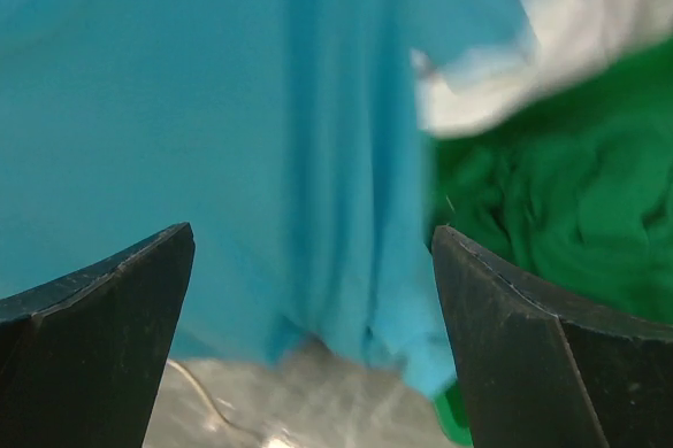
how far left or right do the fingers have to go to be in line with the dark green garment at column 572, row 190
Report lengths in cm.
right by 18.6
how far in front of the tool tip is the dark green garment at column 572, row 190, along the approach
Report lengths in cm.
12.8
